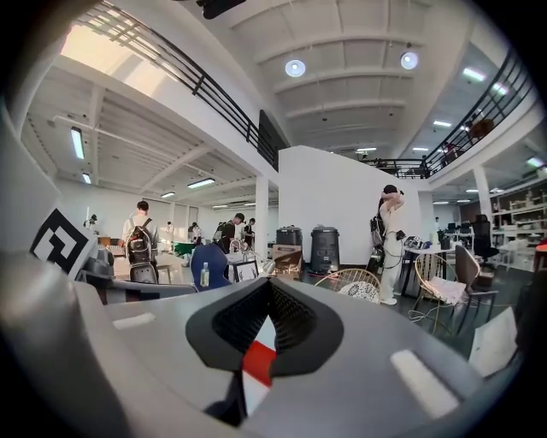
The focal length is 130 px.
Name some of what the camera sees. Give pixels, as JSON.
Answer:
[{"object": "red tray", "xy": [255, 360]}]

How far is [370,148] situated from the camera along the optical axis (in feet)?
14.829

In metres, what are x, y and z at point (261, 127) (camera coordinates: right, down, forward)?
(-0.310, -2.635, 3.410)

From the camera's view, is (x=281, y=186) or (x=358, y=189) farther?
(x=281, y=186)

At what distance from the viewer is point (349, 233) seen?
271.5 centimetres

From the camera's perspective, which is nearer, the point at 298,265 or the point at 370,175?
the point at 298,265

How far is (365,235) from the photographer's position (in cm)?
256.6

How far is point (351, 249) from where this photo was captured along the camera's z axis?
2.641m

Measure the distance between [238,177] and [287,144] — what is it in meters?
2.713

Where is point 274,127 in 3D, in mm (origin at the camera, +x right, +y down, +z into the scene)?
(115, -3138, 4067)

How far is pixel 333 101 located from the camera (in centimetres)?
343.6

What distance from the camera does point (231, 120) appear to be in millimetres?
2256

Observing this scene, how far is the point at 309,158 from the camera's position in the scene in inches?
133.06

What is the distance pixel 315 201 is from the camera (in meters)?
3.150

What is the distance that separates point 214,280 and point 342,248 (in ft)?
8.856

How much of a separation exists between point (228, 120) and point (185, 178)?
7.887ft

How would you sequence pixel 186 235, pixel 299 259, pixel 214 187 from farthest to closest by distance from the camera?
pixel 186 235, pixel 214 187, pixel 299 259

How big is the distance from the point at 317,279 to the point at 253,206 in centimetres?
411.4
